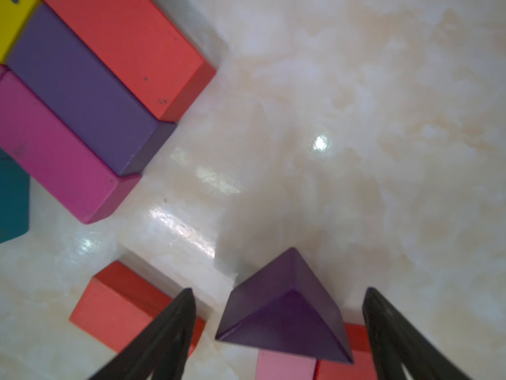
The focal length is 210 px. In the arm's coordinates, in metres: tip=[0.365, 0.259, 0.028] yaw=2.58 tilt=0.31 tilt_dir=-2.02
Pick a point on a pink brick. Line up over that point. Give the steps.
Pink brick: pixel (63, 161)
Going straight down, the gripper lands at: (279, 303)
Gap right in the image ~ -0.096 m
Gap up in the image ~ 0.058 m
Image right, in the arm's axes = (cos(yaw), sin(yaw)) = (cos(2.58), sin(2.58)) = (-0.846, 0.533)
Image up, in the arm's axes = (-sin(yaw), cos(yaw)) = (-0.533, -0.846)
Move = gap right * image right + gap up * image up = -0.096 * (-0.846, 0.533) + 0.058 * (-0.533, -0.846) = (0.050, -0.100) m
Target = tip + move = (0.365, 0.259) + (0.050, -0.100) = (0.415, 0.159) m
Distance to move = sqrt(0.050**2 + (-0.100)**2) = 0.112 m
Lined up before moving (within 0.02 m)? 0.112 >= 0.02, so no
